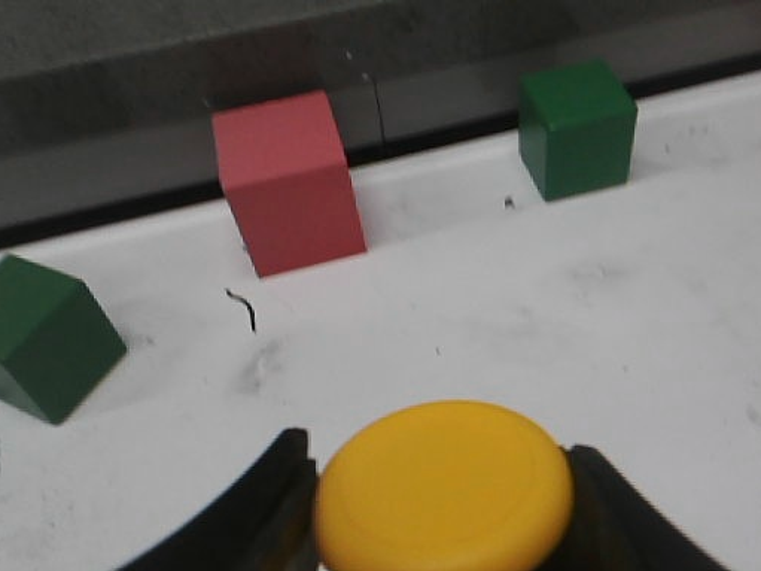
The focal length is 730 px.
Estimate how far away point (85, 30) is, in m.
0.380
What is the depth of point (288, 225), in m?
0.373
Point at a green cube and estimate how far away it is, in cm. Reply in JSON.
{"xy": [43, 342], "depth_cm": 31.6}
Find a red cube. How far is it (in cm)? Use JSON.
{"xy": [282, 160], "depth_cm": 36.0}
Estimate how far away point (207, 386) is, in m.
0.348
